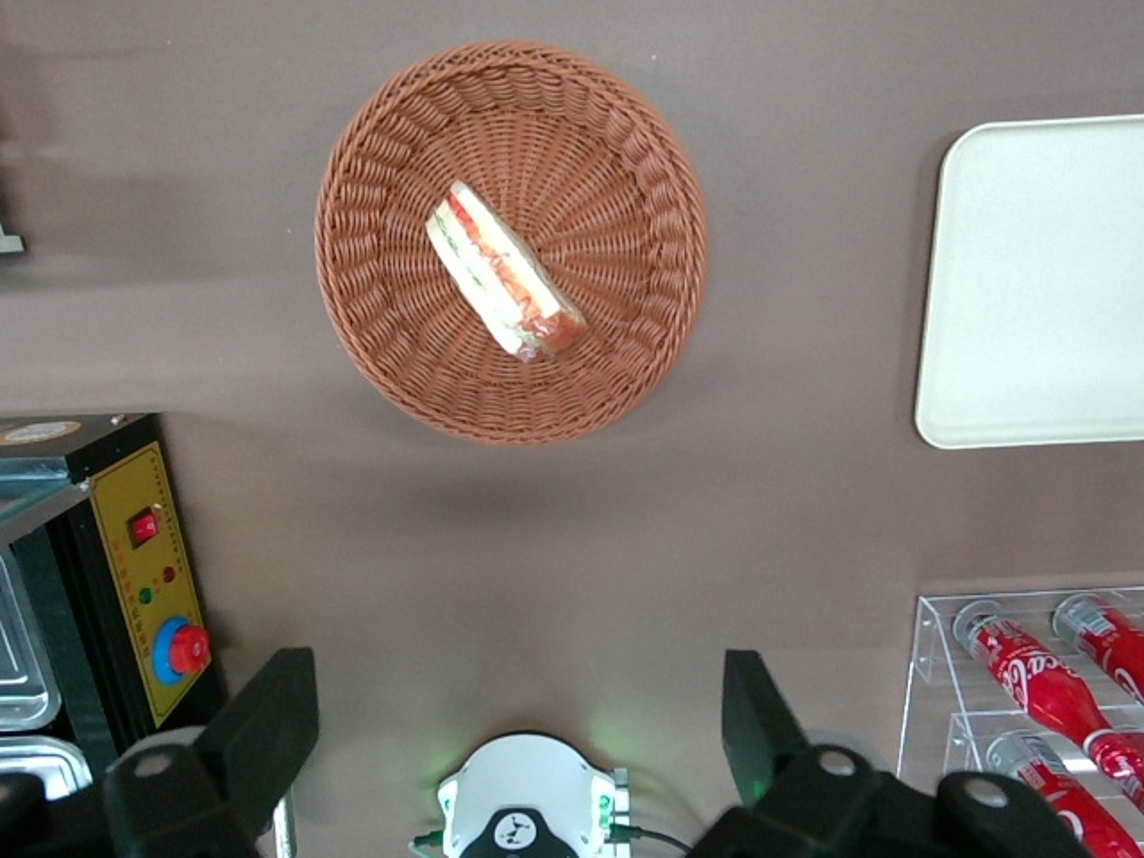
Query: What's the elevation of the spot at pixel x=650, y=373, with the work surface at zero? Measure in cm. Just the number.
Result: 5.4
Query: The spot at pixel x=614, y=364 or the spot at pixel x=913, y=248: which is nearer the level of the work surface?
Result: spot at pixel x=913, y=248
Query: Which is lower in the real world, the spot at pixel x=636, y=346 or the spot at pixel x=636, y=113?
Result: spot at pixel x=636, y=346
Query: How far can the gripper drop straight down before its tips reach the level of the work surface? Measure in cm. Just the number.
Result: 44.9
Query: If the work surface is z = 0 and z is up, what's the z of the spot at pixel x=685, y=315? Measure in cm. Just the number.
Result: 5.4
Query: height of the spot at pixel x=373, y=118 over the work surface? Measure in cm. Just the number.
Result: 5.1
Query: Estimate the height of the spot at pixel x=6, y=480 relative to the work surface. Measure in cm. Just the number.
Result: 12.3
